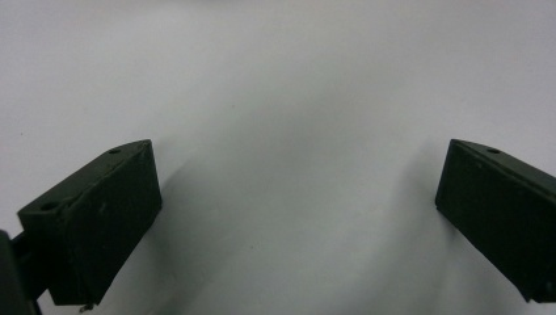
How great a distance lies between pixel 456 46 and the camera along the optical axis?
12.2 cm

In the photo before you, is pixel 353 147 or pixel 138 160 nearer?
pixel 138 160

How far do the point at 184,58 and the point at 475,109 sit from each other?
0.12 m

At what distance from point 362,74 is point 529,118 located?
65mm

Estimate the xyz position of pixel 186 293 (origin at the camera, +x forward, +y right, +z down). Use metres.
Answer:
(0.083, -0.026, 0.040)

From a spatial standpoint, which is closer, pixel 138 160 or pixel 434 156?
pixel 138 160

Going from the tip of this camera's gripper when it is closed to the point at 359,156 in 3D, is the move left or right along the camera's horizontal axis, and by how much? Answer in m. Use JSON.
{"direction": "right", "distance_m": 0.019}

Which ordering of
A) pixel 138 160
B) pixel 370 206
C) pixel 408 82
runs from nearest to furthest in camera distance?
pixel 138 160, pixel 370 206, pixel 408 82

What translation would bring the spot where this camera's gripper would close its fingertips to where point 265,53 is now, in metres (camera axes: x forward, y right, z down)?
(0.006, -0.015, -0.050)

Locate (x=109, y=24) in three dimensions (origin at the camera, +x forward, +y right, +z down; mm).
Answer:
(124, -73, -58)

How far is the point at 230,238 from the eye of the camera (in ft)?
0.29

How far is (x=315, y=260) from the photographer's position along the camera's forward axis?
0.285ft

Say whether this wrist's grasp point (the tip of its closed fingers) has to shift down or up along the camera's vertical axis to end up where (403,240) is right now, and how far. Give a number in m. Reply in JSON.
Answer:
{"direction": "down", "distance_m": 0.020}

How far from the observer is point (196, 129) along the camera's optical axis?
10.4 centimetres

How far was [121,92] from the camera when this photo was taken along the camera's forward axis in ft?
0.36

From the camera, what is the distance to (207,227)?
90 mm

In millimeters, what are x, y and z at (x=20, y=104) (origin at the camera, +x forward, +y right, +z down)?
(107, -97, -20)

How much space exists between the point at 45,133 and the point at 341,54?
0.387 feet

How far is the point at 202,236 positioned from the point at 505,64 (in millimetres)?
139

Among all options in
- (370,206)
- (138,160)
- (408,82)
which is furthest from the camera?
(408,82)

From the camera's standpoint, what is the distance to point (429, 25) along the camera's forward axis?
0.416 ft

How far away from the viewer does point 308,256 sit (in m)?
0.09

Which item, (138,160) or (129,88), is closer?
(138,160)

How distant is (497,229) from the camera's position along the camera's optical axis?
0.211 feet

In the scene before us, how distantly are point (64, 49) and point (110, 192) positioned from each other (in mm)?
93

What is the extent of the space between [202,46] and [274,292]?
0.10 m

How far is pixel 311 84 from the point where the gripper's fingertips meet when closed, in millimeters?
35
